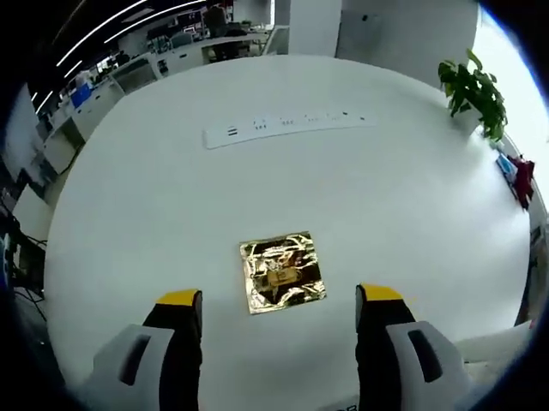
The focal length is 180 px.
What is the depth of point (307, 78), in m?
0.389
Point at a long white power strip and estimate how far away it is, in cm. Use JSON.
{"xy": [266, 126], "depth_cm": 25.5}
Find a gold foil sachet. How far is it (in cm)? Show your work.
Location: (283, 278)
Edges: (244, 279), (318, 265)
Size in the image = sqrt((318 - 244)^2 + (279 - 265)^2) = 75 px
Real size ≈ 6.4 cm
Distance from the camera = focal length * real size / size in the image = 180 * 6.4 / 75 = 15.4 cm
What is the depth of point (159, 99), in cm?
35.7
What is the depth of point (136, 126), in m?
0.289
